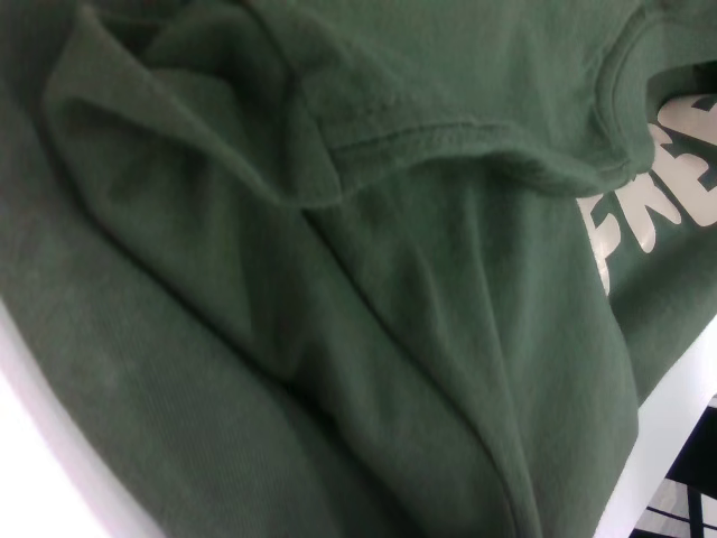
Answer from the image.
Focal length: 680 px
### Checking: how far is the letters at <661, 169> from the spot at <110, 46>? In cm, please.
28.0 cm

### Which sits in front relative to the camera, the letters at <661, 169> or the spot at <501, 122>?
the spot at <501, 122>

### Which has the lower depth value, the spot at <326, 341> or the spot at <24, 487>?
the spot at <24, 487>

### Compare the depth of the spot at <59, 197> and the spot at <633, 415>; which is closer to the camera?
the spot at <59, 197>

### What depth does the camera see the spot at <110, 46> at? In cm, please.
9.6 cm

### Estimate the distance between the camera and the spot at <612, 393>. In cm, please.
22.9 cm

